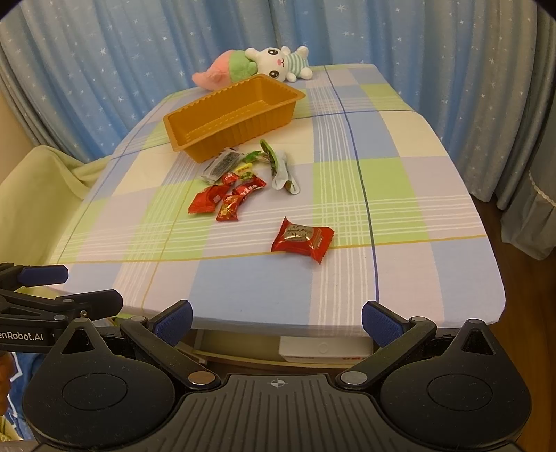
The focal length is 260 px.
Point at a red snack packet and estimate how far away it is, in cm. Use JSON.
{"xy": [205, 201], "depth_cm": 37.6}
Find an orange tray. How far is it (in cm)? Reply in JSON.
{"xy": [188, 129], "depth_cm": 57.1}
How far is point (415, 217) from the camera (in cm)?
31.0
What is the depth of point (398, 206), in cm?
32.7
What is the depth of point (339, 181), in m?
0.378
